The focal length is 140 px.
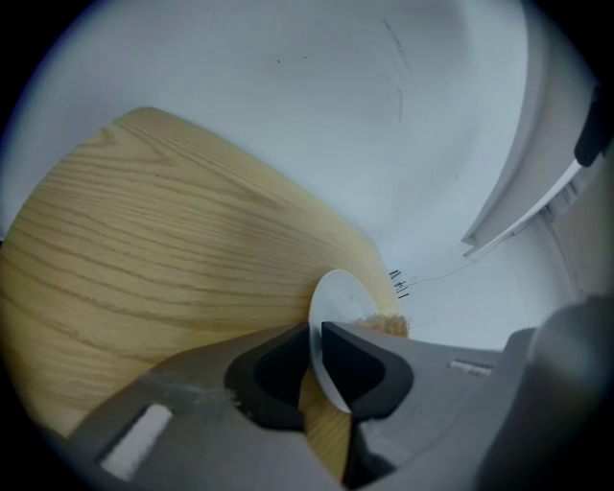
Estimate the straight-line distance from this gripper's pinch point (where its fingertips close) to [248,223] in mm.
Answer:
96

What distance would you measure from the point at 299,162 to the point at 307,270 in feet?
0.523

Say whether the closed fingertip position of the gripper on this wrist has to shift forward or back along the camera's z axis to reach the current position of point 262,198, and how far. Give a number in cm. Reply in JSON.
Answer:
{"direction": "forward", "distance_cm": 3.6}

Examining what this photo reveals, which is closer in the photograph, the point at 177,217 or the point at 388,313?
the point at 177,217

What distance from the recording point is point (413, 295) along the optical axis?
158.3 centimetres

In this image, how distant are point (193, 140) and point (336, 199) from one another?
246 millimetres

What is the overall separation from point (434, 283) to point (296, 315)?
2061 millimetres

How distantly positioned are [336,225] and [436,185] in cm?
31.3

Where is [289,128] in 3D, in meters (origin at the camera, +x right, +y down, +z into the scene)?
(-0.026, -0.150, 0.151)

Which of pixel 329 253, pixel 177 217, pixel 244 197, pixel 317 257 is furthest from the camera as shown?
pixel 329 253

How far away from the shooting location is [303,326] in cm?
9.8

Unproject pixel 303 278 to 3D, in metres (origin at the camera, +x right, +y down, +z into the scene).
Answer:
(-0.006, 0.030, 0.136)

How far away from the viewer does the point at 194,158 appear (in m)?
0.100

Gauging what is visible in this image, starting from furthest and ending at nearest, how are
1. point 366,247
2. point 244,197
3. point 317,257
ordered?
point 366,247 → point 317,257 → point 244,197

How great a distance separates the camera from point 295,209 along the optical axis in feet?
0.606

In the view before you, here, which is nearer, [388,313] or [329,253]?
[329,253]

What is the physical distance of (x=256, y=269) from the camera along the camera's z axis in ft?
0.342

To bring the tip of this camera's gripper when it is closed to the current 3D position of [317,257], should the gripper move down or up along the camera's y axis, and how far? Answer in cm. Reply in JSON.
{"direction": "up", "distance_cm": 4.2}

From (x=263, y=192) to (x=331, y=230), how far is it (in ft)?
0.406

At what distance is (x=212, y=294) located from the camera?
0.074 meters

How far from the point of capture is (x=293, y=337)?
0.082m

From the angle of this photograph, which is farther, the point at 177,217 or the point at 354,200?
the point at 354,200

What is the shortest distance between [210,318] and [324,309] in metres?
0.101

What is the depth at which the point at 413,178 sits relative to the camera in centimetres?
26.7

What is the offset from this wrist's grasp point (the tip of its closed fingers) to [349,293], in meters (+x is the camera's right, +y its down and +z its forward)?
(0.039, 0.002, 0.056)

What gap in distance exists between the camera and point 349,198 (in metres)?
0.287

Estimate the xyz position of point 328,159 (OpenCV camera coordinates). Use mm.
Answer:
(28, -135, 202)
